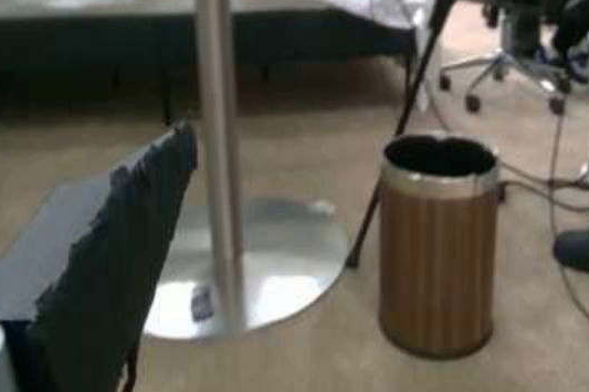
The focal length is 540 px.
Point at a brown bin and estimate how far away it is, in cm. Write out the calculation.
Pixel: (427, 230)
Edge pixels: (381, 246), (495, 247)
Apparent size = √((495 − 381)² + (247 − 246)²) = 114 px
Actual size ≈ 19.1 cm
Depth = focal length × actual size / apparent size = 540 × 19.1 / 114 = 90.5 cm
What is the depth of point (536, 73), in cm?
233.7
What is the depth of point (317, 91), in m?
2.52
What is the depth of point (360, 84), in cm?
260.9
